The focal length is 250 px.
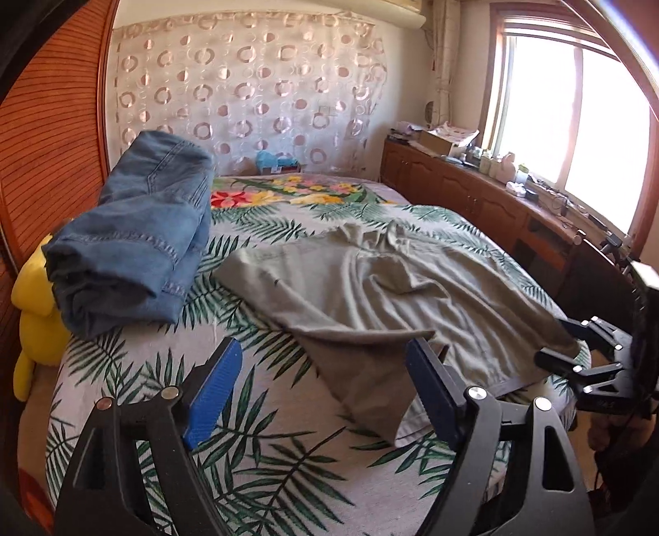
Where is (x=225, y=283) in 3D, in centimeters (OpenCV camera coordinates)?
(-10.0, 0.6, 25.0)

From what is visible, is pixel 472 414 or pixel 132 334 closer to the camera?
pixel 472 414

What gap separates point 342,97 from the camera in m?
1.669

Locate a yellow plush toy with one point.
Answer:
(33, 297)

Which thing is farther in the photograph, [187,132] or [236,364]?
[187,132]

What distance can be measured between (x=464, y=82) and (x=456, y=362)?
2.278 m

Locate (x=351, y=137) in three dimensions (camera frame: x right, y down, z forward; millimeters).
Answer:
(236, -1164, 1905)

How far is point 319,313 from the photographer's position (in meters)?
0.231

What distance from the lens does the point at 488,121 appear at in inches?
53.51

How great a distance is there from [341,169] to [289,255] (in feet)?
6.514

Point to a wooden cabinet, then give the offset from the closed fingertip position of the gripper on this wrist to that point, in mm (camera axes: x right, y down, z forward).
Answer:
(477,196), offset (930, -522, 1146)

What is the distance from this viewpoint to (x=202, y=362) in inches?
7.14

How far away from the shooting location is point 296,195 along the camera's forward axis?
1144 mm

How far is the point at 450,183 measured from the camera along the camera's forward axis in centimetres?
146.3

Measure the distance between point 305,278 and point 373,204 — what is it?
0.890 ft

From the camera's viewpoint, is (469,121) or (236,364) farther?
(469,121)

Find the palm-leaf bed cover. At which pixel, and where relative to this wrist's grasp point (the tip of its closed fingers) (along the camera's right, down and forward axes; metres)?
(267, 453), offset (-0.036, 0.080, 0.004)

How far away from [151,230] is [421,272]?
301 mm

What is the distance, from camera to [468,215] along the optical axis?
1.378m

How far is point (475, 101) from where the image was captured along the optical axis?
1.372m
